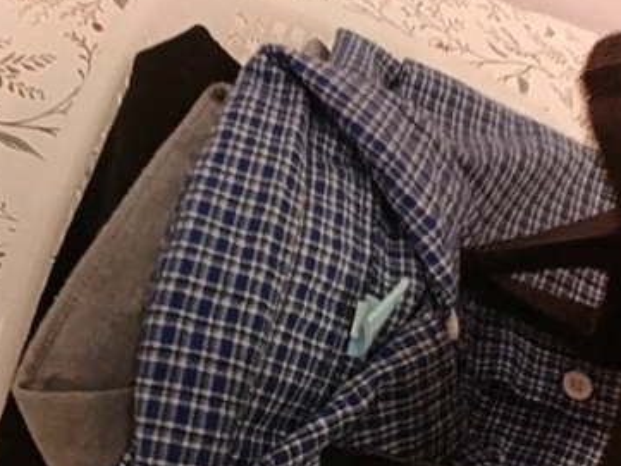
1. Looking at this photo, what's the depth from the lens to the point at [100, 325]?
0.159 m
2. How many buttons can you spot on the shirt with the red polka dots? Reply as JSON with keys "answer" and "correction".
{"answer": null, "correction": "No shirt here has red polka dots; the patterned one is checked in blue and white."}
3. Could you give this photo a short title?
Checked Shirt in the Gripper's Reach
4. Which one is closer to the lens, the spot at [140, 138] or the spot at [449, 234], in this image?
the spot at [449, 234]
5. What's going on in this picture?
Dark gripper fingers reach in over a crumpled blue and white checked shirt with a pale button and a small light-teal piece on it, lying with grey and black fabric on a pale surface with a leafy pattern.
